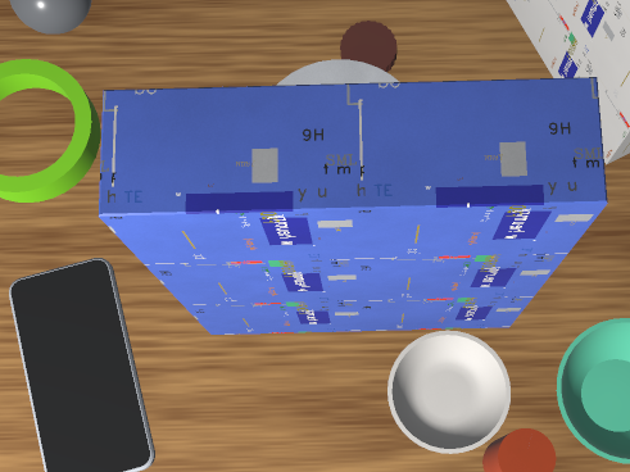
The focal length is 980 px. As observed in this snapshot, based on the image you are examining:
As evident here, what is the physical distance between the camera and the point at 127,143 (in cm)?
40.3

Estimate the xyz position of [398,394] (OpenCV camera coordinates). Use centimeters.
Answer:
(5.5, 10.4, 63.8)

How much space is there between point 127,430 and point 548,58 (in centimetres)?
39.0

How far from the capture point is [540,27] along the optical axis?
0.69m

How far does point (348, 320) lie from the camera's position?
62.3cm

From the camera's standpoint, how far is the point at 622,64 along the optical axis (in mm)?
591

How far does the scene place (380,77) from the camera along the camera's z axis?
66.2cm

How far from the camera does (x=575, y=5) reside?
0.62 m

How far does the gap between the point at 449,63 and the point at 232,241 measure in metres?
0.33

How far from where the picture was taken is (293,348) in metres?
0.67

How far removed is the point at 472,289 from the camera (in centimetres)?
53.9

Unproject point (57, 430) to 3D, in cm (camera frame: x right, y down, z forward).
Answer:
(-17.0, 12.9, 65.1)

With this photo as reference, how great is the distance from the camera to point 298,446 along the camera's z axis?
64.7cm

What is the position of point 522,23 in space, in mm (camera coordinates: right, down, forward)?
(151, -155, 714)

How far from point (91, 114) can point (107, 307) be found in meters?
0.14
